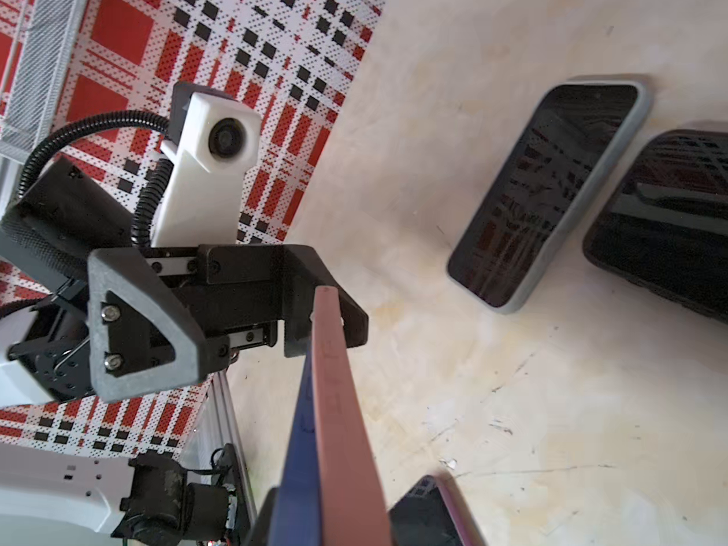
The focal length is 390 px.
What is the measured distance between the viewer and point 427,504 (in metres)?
0.265

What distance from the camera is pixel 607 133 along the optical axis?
0.257 meters

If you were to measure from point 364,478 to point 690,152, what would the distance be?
0.790ft

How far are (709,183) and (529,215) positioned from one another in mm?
89

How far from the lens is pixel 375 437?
34.2 cm

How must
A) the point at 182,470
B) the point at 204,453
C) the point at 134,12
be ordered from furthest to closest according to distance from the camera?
the point at 204,453 → the point at 134,12 → the point at 182,470

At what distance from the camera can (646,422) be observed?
0.665ft

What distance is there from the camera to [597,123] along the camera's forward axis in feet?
0.867

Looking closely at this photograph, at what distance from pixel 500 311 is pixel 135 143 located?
599mm

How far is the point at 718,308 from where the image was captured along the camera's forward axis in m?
0.192

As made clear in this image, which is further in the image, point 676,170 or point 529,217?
point 529,217

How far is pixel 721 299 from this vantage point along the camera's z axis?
19.2 centimetres

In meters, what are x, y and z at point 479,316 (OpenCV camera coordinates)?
(0.083, 0.031, 0.299)

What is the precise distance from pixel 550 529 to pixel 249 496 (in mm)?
394

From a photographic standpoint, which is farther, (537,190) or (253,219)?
(253,219)

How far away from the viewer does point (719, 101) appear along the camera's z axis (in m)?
0.230

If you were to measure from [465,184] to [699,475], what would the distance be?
0.786ft

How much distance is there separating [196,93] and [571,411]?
0.251 metres

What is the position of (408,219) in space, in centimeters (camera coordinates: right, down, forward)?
(4.2, -5.0, 41.0)

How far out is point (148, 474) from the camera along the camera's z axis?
1.394ft

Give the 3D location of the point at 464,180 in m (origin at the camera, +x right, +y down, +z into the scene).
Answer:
(0.085, -0.075, 0.362)

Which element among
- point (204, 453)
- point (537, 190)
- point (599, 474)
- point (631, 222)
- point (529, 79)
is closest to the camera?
point (599, 474)

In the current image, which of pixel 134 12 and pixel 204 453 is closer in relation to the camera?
pixel 134 12
